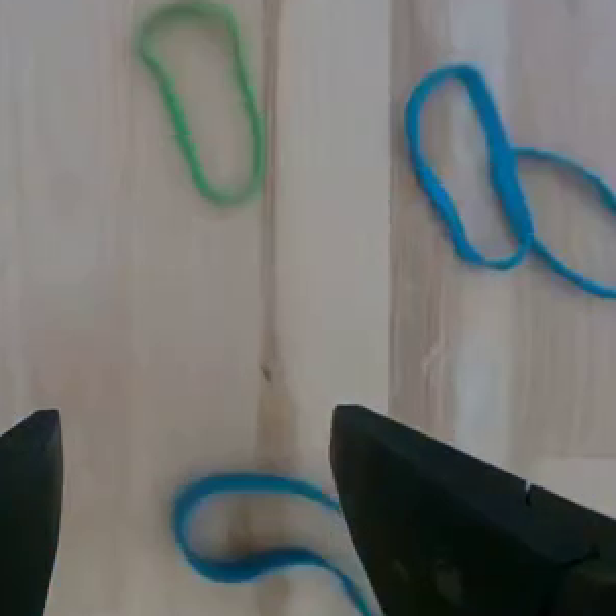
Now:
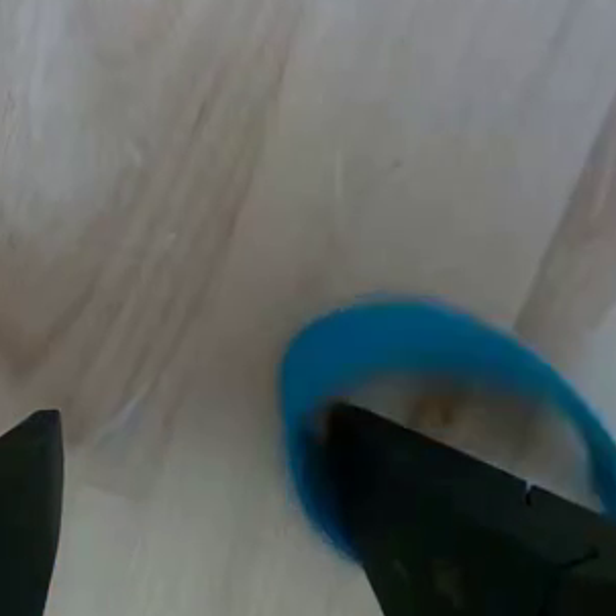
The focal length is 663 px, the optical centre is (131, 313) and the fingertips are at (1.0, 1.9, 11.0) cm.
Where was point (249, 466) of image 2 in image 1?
[171, 576]
